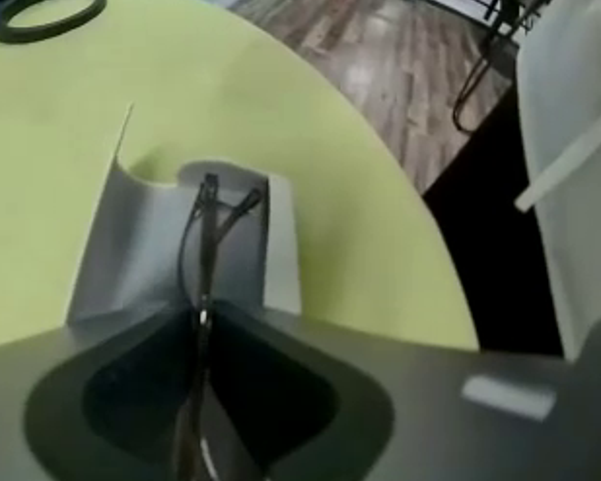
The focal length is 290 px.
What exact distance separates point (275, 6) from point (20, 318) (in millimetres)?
2085

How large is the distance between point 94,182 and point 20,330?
0.290ft

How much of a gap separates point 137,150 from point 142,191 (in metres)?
0.04

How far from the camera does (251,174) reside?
14.9cm

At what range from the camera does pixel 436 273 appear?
0.18 meters

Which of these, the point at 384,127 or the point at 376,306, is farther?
the point at 384,127

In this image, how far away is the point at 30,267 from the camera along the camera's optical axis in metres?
0.11

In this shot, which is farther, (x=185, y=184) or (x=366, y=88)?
(x=366, y=88)

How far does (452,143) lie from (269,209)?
1.45m

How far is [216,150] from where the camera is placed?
0.548 feet

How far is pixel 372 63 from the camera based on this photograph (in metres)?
1.46

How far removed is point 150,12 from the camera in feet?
0.70

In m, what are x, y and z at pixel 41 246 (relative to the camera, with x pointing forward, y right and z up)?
(0.113, -0.127, -0.011)

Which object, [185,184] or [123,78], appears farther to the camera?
[123,78]

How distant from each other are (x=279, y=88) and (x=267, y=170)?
0.08 m

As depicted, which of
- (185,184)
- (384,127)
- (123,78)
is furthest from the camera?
(384,127)

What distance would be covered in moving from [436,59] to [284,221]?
210.1 centimetres

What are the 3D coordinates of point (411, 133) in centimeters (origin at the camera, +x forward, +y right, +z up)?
(127.8, 50.5, 43.7)

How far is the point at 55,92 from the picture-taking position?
0.15 metres

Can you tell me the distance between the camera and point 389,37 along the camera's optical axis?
1664 mm

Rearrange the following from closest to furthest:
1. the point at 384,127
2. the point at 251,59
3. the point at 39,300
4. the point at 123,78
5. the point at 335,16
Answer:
the point at 39,300 < the point at 123,78 < the point at 251,59 < the point at 384,127 < the point at 335,16

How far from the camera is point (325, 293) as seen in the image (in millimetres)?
153

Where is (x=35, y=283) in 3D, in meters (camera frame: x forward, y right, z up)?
(0.107, -0.122, -0.030)
